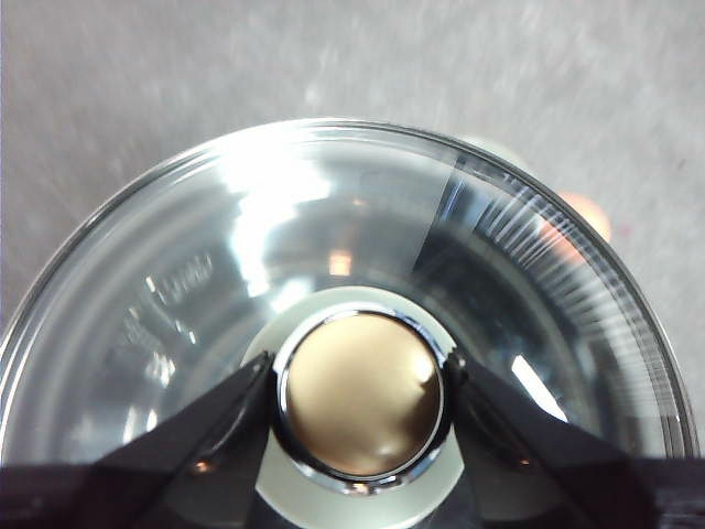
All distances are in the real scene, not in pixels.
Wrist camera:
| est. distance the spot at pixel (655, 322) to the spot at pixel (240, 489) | 16.2 cm. |
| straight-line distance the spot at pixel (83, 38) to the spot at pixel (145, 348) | 31.1 cm. |
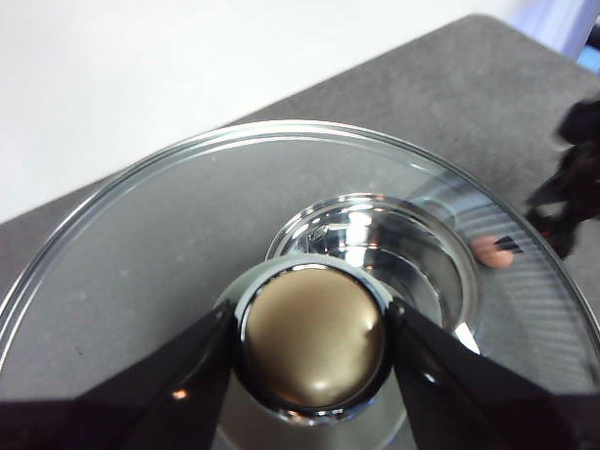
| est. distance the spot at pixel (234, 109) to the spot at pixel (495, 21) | 66.3 cm. |
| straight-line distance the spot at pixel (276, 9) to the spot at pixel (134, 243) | 44.9 cm. |
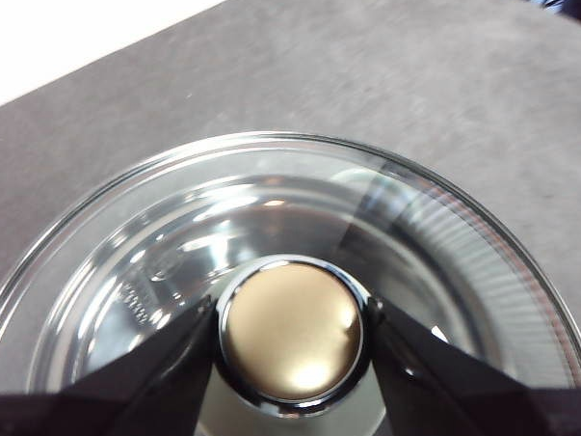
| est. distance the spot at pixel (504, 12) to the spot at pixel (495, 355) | 68.3 cm. |
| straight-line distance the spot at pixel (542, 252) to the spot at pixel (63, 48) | 59.2 cm. |
